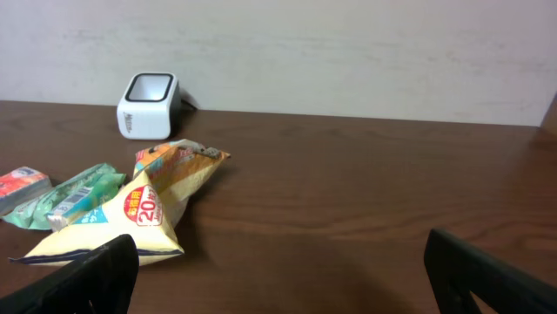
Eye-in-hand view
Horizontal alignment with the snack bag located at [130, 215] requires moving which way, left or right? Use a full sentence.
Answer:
Measured against the claw, the snack bag located at [130, 215] lies left.
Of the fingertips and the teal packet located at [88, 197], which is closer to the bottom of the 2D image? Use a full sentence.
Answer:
The fingertips are nearer the bottom of the 2D image than the teal packet located at [88, 197].
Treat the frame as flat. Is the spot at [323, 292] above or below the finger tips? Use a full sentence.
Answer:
In the frame, the spot at [323, 292] is below the finger tips.
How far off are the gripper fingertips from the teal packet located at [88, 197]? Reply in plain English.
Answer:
Straight-line range from the fingertips to the teal packet located at [88, 197]: 271 mm.
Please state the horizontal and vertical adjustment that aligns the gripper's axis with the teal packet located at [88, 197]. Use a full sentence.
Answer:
The sideways and vertical offset from the gripper's axis to the teal packet located at [88, 197] is 193 mm left and 87 mm down.
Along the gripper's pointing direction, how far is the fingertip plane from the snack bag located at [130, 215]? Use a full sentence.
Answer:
The fingertips would draw level with the snack bag located at [130, 215] after a forward move of 115 mm.
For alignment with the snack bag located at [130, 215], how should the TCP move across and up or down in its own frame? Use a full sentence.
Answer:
The alignment correction needed for the snack bag located at [130, 215] in the gripper frame is 119 mm left and 68 mm down.
